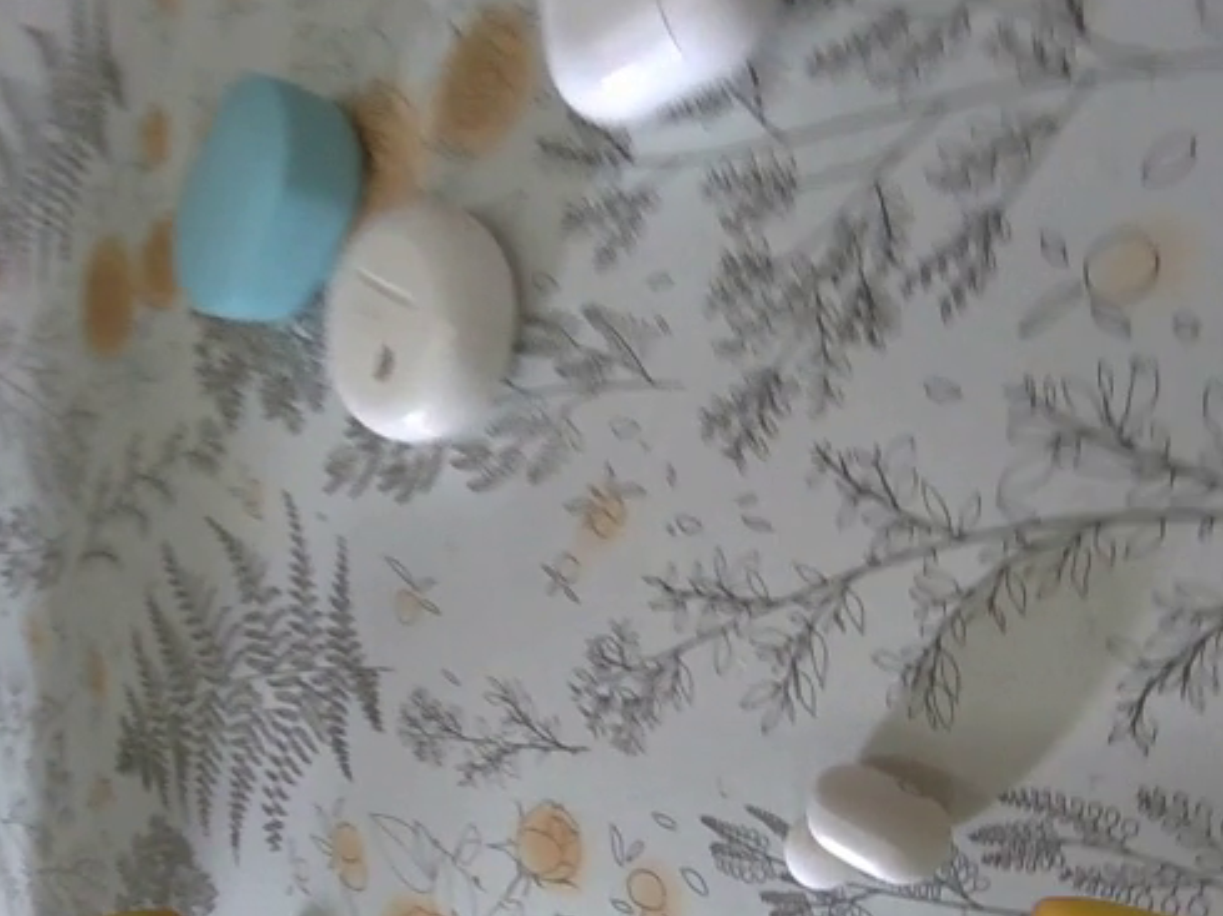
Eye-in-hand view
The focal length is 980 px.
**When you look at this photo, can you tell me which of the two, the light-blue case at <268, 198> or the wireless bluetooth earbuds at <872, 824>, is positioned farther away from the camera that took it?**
Looks like the light-blue case.

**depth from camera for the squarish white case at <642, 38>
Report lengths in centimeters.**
Looks like 15.5 cm.

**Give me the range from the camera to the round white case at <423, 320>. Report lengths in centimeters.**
19.0 cm, roughly.

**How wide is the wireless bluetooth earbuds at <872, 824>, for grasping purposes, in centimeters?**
Somewhere near 1.6 cm.

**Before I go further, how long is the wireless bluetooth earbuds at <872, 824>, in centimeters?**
Roughly 2.4 cm at its longest.

